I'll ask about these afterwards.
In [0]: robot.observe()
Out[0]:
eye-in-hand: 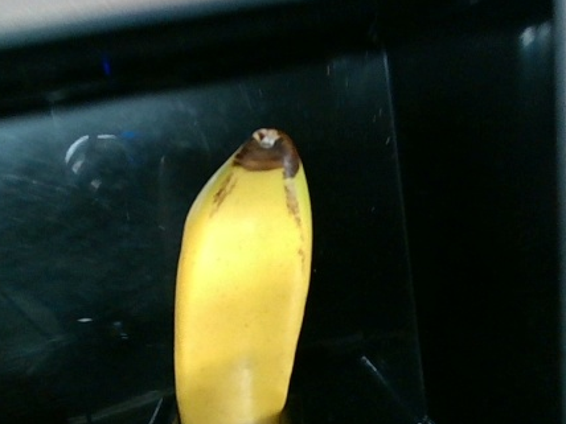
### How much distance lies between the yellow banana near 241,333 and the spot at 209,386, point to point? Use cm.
1.8

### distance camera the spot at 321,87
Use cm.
23.2

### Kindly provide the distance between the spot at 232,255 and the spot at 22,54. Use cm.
9.5

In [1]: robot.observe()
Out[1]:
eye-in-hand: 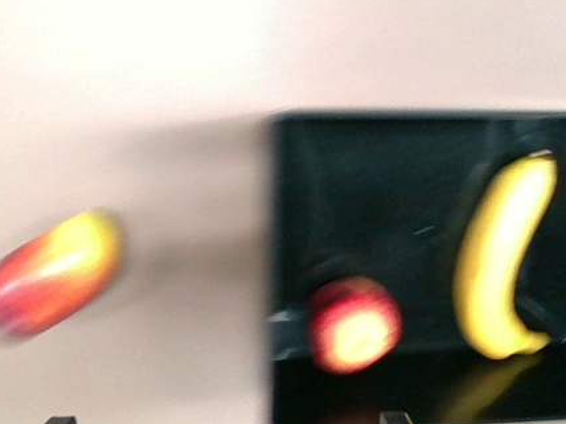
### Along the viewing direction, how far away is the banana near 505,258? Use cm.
43.0

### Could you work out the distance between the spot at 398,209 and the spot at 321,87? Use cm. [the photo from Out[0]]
7.1

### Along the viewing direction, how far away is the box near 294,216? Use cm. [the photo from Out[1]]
42.9

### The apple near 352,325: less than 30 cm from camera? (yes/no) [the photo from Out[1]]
No.

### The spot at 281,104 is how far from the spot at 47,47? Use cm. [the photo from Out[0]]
10.3

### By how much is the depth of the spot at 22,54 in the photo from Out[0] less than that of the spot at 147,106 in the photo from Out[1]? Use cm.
23.0

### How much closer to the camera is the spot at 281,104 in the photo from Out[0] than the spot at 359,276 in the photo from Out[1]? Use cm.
22.9

